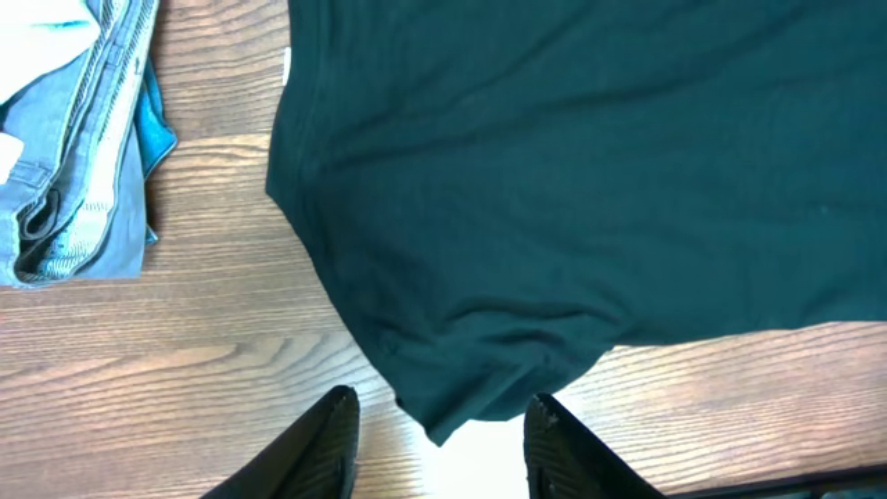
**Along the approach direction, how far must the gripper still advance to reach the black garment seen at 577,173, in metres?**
0.272 metres

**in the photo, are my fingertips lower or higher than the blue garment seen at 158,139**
lower

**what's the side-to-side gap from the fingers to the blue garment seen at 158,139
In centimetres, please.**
left by 19.6 centimetres

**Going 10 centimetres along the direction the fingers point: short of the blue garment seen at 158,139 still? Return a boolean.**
true

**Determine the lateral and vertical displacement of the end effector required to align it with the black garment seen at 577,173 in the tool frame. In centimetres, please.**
right by 10.3 centimetres, down by 2.9 centimetres

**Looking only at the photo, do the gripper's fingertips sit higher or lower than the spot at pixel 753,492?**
higher

